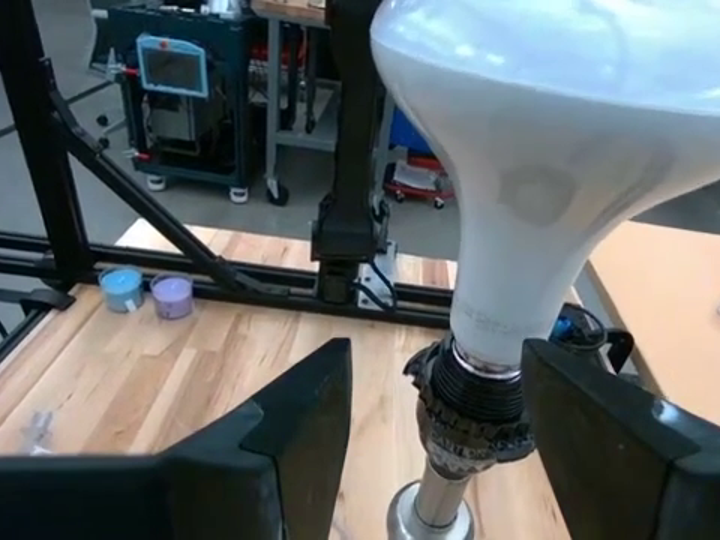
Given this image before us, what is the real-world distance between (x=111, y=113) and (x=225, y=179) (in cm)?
113.9

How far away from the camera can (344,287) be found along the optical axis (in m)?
0.67

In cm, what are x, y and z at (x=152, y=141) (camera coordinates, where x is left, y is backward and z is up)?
(102.4, -247.0, 63.5)

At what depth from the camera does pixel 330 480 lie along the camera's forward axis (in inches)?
3.34

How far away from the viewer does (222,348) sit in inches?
24.40

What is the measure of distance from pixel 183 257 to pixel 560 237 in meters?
0.64

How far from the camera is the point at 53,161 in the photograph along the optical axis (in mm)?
587

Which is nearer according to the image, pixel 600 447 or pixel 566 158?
pixel 600 447

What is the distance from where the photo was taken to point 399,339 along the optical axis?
65.9 centimetres

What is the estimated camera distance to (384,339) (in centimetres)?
65.6

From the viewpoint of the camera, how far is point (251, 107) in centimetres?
240.5

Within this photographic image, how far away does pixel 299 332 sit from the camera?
2.141ft

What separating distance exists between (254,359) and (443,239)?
6.062 feet

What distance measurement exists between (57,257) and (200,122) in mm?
1877

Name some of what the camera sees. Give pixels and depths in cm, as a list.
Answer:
- black socket [473, 413]: 18.3 cm
- lightbulb [585, 137]: 11.0 cm

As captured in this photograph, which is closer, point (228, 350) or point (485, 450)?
point (485, 450)

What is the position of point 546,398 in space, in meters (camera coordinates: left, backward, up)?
(-0.035, -0.088, -0.024)

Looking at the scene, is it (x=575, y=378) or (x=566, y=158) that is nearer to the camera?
(x=575, y=378)
